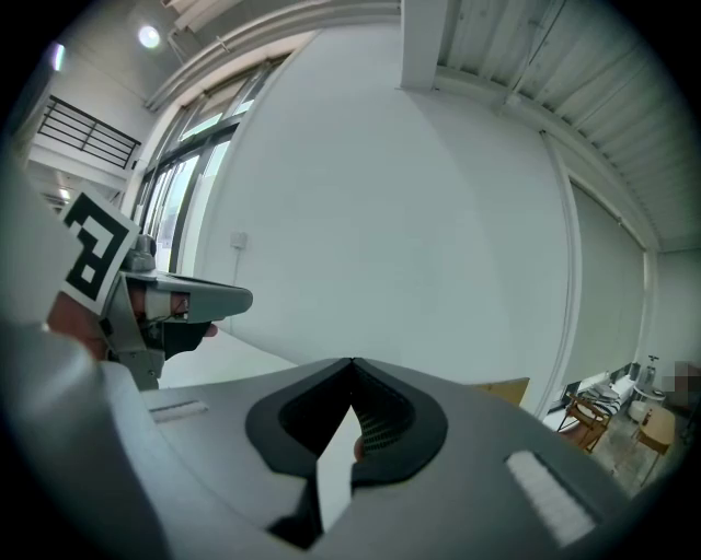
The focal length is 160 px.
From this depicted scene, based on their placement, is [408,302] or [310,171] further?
[310,171]

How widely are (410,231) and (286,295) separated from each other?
0.617 metres

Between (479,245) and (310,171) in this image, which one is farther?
(310,171)

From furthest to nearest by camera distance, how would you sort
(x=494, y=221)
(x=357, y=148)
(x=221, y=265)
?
(x=221, y=265) → (x=357, y=148) → (x=494, y=221)

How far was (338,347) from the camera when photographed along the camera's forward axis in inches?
26.88

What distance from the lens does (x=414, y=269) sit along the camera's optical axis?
2.142ft

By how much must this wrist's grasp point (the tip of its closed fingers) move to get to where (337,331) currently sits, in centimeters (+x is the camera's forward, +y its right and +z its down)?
(58.1, -5.6, 18.1)

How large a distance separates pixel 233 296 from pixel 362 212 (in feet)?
2.125

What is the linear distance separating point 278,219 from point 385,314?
0.666m

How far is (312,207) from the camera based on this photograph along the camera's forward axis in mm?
724

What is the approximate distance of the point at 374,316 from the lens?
66.8 cm

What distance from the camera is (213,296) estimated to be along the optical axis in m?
0.112

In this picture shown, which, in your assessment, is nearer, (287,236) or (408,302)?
(408,302)

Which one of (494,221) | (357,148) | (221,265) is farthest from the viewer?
(221,265)

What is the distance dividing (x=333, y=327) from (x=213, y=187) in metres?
1.173

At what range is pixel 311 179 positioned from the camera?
73.0 cm

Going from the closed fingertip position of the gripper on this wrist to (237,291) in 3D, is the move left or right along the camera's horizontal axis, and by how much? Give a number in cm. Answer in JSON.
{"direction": "left", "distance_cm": 10.6}

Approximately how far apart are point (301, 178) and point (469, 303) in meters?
0.970

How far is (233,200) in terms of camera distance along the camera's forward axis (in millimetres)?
803

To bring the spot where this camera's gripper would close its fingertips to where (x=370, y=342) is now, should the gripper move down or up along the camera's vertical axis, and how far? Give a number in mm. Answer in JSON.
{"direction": "down", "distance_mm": 222}

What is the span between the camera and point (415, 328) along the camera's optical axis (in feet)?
2.107

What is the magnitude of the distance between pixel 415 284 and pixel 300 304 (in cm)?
50.2

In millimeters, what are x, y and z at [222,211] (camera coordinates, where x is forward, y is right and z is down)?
(813, -784, -398)

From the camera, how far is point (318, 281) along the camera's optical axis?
71.0cm

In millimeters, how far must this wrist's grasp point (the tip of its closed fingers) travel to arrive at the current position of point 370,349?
616

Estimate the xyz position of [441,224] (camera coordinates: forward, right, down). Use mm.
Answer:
(641, 382, -225)

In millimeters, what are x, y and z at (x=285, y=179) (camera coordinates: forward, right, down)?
(752, -348, -505)
